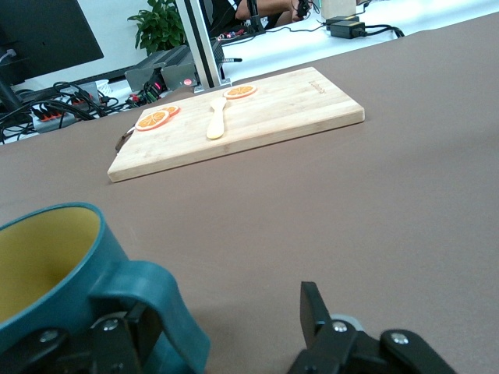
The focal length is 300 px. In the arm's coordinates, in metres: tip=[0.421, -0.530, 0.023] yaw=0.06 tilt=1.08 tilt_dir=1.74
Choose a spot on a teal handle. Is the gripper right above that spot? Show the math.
Teal handle: pixel (161, 311)
Spot straight below the gripper: (246, 335)
Error right in the image ≈ -0.018 m
Error up in the image ≈ -0.028 m, ignoring height (the point only appears above the landing spot because of the viewpoint)
Image right, in the arm's axes = (cos(yaw), sin(yaw)) = (cos(0.06), sin(0.06)) = (0.998, 0.060)
Image up, in the arm's axes = (-sin(yaw), cos(yaw)) = (-0.060, 0.998)
Move = error right · image right + error up · image up = -0.018 · (0.998, 0.060) + (-0.028) · (-0.060, 0.998) = (-0.016, -0.029) m
Target = tip + move = (0.421, -0.530) + (-0.016, -0.029) = (0.405, -0.559) m
Length of the move = √((-0.016)² + (-0.029)²) = 0.033 m
Lined up (within 0.02 m)? 0.033 ≥ 0.02, so no
